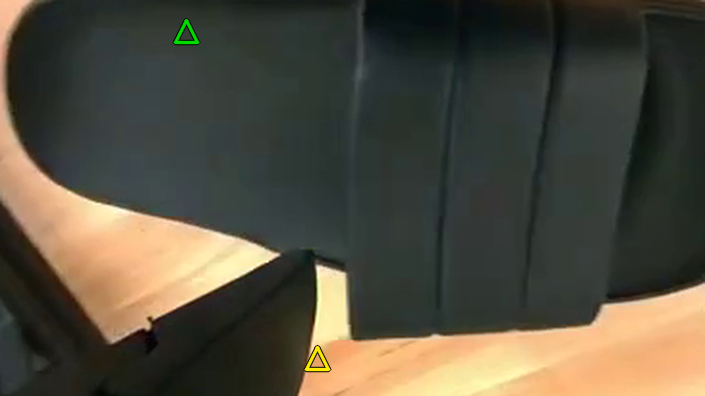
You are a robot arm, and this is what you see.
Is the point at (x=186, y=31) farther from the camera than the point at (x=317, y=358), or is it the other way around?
That's the point at (x=317, y=358).
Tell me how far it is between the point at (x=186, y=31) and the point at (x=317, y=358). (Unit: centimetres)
About 13.8 centimetres, straight-line.
